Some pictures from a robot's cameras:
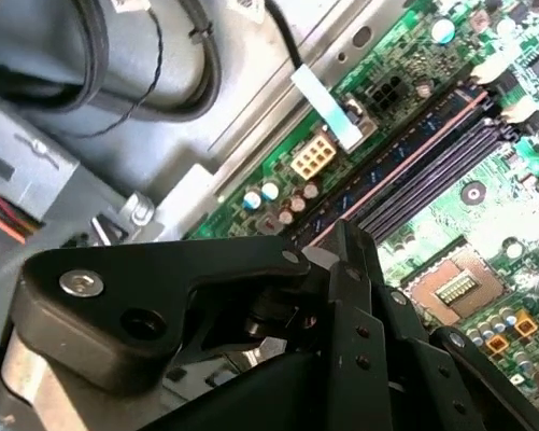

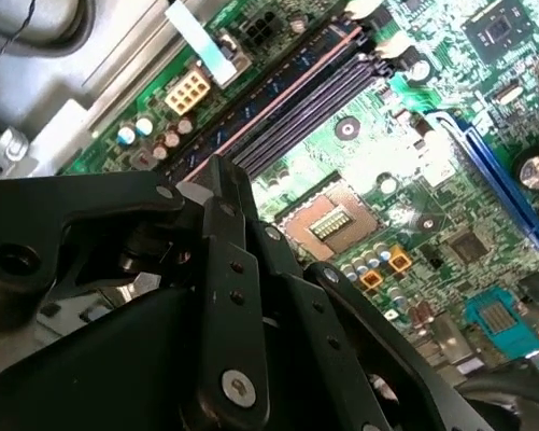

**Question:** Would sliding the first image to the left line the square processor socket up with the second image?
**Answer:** yes

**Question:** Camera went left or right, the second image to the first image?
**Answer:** left

